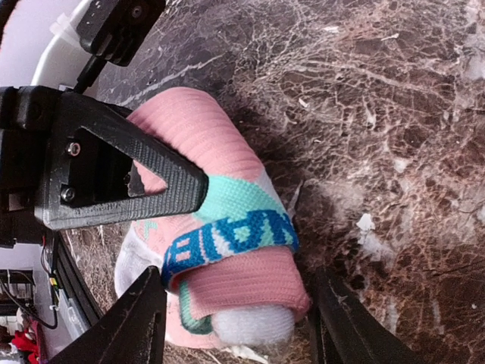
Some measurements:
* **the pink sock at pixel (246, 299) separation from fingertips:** 10 mm
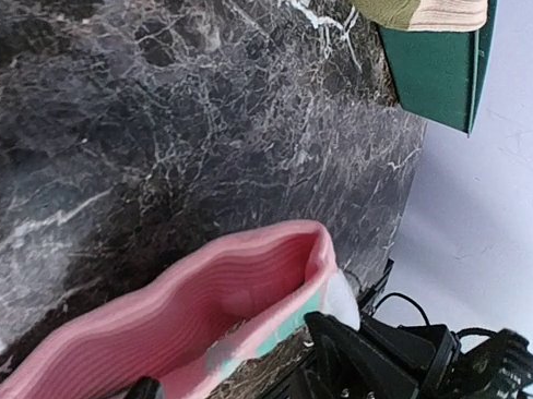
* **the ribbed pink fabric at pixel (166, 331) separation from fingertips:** 60 mm
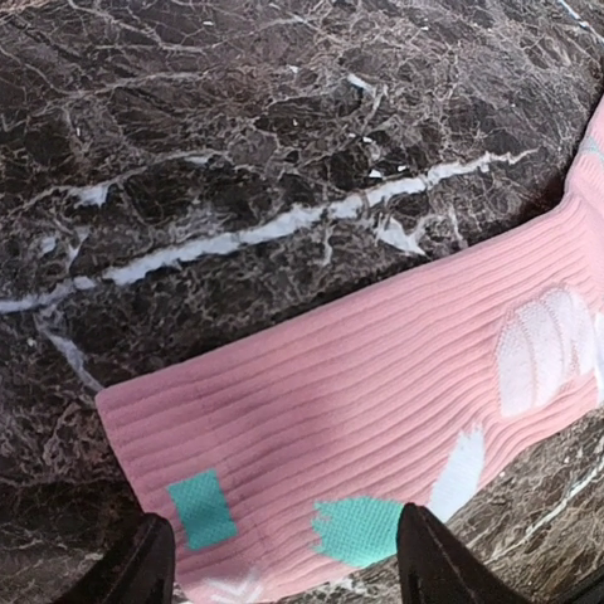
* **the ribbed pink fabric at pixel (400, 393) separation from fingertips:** 57 mm
